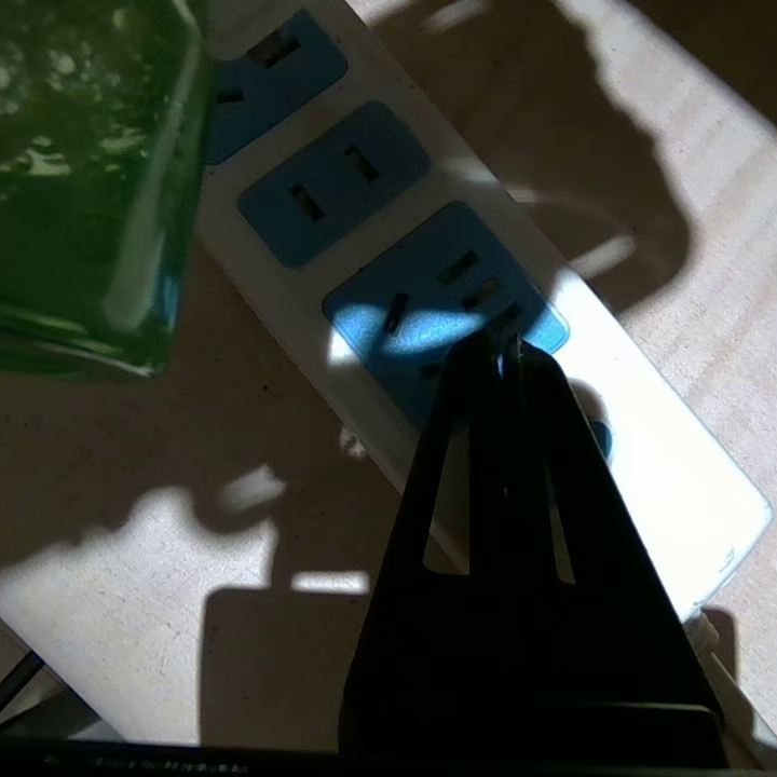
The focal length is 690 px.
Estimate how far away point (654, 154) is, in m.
0.155
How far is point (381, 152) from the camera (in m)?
0.131
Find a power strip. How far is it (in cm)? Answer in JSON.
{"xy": [689, 476], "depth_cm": 12.5}
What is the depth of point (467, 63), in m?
0.158
